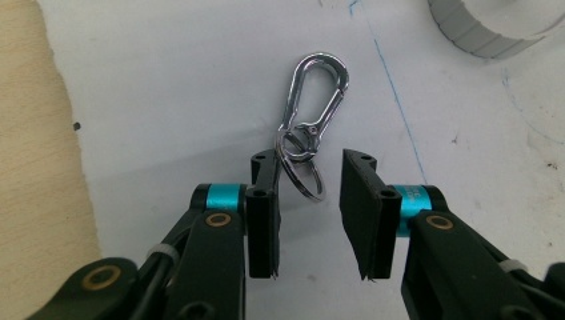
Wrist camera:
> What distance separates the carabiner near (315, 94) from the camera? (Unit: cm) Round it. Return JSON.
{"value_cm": 12}
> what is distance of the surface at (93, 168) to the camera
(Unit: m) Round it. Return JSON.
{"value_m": 0.11}
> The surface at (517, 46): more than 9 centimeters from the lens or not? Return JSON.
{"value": true}
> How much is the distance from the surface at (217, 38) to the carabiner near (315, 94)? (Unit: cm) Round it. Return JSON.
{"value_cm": 5}
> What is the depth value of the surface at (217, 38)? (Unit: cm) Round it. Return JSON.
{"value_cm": 12}
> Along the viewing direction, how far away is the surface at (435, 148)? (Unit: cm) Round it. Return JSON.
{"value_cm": 13}
